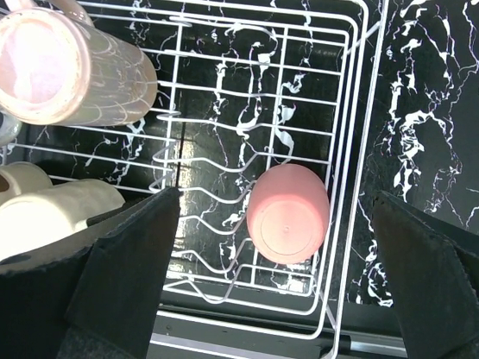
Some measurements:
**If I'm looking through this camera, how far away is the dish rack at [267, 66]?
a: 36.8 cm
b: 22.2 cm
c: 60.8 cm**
a

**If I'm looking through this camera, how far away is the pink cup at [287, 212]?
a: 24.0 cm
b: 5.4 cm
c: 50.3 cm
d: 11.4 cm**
a

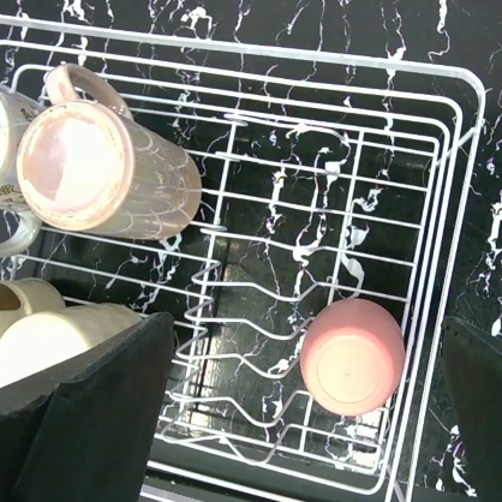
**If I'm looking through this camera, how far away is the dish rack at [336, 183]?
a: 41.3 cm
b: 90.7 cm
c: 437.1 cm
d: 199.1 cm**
a

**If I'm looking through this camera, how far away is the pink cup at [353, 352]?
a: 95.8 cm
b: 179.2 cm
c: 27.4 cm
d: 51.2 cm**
c

